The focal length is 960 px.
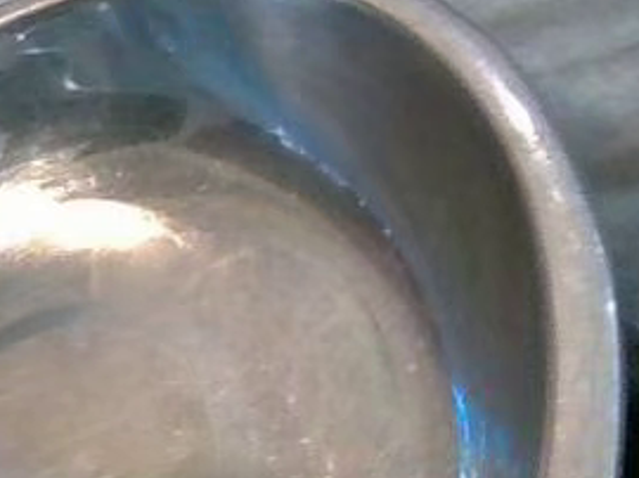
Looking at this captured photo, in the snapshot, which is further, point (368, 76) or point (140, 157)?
point (140, 157)

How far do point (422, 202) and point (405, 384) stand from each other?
0.021m

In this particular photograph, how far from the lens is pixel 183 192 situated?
15.0cm

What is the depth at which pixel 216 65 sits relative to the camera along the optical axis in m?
0.141

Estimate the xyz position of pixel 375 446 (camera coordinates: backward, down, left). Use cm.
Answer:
(-11.2, 2.4, -0.6)

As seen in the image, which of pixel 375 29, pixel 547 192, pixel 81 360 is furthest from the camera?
pixel 81 360

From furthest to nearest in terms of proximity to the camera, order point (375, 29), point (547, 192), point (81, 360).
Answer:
1. point (81, 360)
2. point (375, 29)
3. point (547, 192)

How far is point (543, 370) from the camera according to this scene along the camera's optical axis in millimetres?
77

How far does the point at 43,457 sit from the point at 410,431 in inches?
2.15

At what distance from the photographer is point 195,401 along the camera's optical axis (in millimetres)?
127

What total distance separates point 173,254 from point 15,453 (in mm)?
38

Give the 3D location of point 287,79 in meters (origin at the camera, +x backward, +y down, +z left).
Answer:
(-0.133, -0.022, 0.005)

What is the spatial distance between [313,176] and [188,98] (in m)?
0.025

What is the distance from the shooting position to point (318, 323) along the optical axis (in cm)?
12.6

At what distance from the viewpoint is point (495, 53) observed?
0.333ft

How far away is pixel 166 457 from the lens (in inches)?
4.86

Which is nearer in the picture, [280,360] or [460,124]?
[460,124]

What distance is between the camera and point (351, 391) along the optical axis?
11.8 centimetres

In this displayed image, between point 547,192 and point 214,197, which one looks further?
point 214,197

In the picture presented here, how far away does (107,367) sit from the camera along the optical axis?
0.453 ft

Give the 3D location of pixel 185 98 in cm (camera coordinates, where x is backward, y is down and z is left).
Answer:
(-14.7, -2.1, 2.1)
